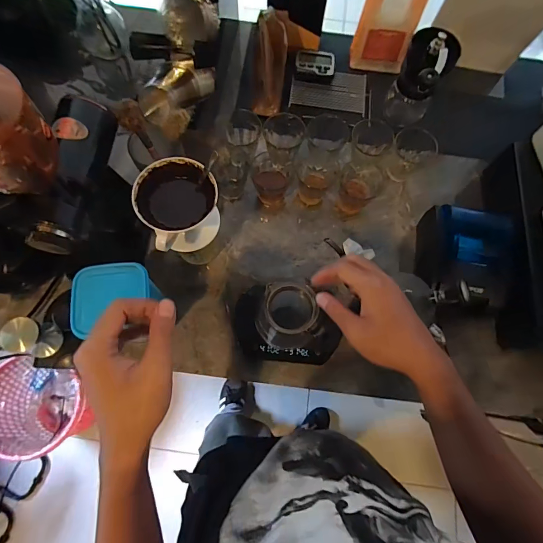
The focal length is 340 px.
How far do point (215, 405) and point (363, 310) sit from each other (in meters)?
1.274

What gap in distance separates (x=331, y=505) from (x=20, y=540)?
5.268ft

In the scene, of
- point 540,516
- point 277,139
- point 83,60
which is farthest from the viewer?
point 83,60

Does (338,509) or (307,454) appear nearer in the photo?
(338,509)

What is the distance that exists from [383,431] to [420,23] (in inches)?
51.11

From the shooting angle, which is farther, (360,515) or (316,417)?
(316,417)

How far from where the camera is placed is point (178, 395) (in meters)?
1.463

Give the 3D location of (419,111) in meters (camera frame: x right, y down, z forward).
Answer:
(0.305, -0.330, 0.711)

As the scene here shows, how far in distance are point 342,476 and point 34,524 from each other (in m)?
1.543

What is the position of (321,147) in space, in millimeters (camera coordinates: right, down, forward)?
(96, -239, 665)

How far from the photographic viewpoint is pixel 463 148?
1.003m

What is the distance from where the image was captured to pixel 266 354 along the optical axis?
581 millimetres

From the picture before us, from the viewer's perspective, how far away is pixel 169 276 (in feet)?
2.196

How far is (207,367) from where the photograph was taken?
0.581 metres

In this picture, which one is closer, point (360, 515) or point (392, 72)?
point (360, 515)

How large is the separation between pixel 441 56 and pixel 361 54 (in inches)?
9.24

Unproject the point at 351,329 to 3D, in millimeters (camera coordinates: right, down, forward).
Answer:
(83, 60, 356)

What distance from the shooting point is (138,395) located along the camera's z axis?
0.940 feet

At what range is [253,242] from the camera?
0.652 metres

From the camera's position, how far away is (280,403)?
4.729ft

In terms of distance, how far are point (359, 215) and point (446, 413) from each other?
427 millimetres

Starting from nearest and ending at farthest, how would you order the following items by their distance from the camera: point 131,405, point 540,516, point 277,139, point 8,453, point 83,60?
point 131,405 → point 540,516 → point 277,139 → point 83,60 → point 8,453

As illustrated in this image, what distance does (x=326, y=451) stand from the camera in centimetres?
44.3
